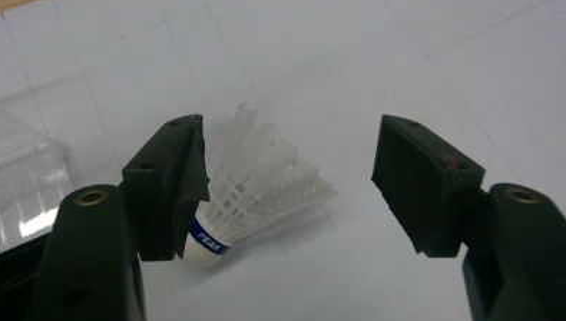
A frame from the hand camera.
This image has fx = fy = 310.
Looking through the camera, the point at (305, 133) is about 0.192 metres away.
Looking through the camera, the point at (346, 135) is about 0.194 metres away.
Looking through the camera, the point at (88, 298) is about 0.050 metres away.
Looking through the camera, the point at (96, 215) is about 0.067 metres away.
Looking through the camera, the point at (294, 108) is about 0.196 metres away.
